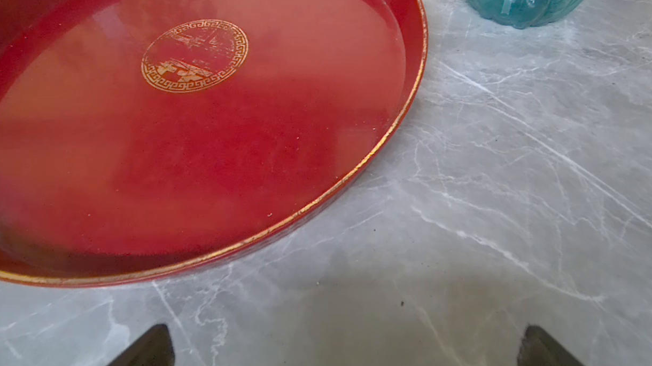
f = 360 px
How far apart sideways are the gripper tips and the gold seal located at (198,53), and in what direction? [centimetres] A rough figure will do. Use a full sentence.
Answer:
The side-to-side move that centers the gripper on the gold seal located at (198,53) is 10 centimetres to the left.
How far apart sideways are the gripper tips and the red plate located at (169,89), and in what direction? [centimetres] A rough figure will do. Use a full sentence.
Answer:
Compared with the fingertips, the red plate located at (169,89) sits off to the side by 11 centimetres to the left.
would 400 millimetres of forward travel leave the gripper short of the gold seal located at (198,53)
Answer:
no
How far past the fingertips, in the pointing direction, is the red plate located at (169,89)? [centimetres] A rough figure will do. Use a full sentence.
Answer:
The axial distance from the jaws to the red plate located at (169,89) is 16 centimetres.
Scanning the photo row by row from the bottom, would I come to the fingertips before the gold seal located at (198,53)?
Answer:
Yes.
